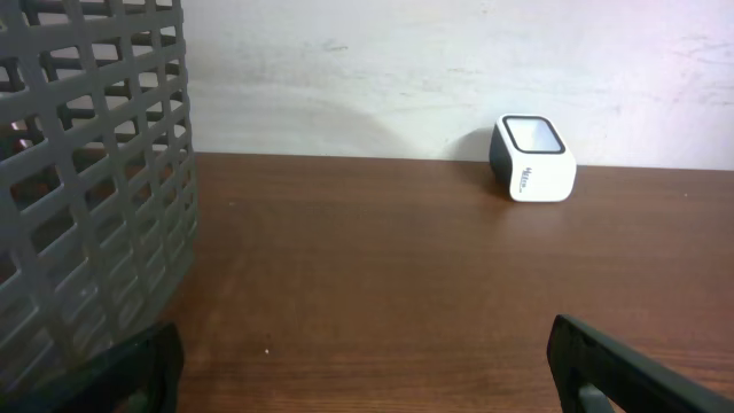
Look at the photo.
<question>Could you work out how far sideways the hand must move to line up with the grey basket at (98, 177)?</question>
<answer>14.6cm to the left.</answer>
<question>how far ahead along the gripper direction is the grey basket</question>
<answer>11.6cm.</answer>
